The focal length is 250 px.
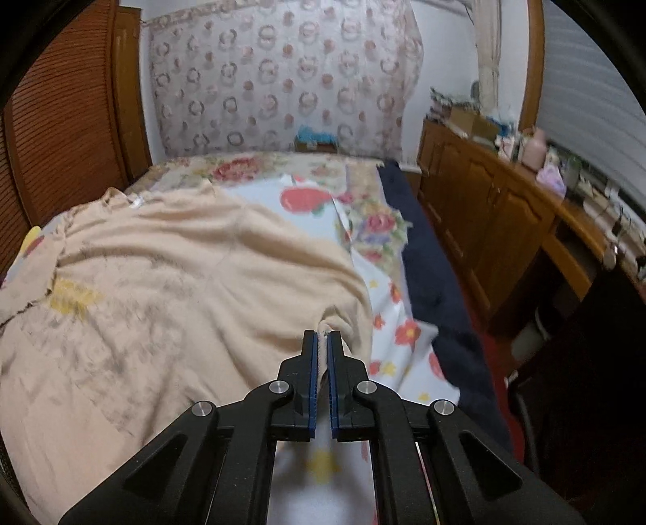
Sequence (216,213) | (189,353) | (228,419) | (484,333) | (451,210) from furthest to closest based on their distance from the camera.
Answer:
(451,210) > (484,333) > (216,213) > (189,353) > (228,419)

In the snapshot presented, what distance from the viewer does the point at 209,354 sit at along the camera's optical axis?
0.170 metres

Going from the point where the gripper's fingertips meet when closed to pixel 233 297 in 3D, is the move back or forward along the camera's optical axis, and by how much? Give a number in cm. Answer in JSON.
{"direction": "forward", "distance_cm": 7.7}

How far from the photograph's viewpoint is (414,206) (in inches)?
36.18

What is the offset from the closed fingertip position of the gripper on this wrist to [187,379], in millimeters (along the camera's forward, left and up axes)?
(24, 100, -39)

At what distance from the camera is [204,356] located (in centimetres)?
16.9

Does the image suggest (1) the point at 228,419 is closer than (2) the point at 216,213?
Yes

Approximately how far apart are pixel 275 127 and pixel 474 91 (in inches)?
65.26

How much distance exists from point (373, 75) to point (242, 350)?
2.026 meters

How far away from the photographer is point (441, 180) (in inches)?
59.55

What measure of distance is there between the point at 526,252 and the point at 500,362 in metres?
0.545

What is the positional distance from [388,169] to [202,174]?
96.8 centimetres

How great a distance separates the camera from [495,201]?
3.127 ft

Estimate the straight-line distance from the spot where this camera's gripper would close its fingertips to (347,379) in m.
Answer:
0.041

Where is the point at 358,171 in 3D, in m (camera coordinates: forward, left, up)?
(1.138, -0.171, 0.503)

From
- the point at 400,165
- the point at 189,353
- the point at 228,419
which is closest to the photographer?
the point at 228,419

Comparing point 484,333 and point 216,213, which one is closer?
point 216,213

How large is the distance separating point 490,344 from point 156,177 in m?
1.936

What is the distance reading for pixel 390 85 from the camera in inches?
56.76

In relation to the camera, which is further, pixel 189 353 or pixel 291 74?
pixel 291 74

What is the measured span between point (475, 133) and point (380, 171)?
2.192 ft

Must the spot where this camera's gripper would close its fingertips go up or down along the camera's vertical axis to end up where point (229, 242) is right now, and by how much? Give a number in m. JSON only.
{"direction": "up", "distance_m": 0.072}

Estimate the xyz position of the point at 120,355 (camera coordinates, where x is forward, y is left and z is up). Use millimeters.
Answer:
(155, 173, -68)

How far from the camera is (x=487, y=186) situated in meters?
1.006

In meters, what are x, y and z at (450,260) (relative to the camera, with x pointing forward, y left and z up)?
(1.442, -0.803, 0.093)

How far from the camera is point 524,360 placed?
889 millimetres

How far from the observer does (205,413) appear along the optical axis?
0.066 meters
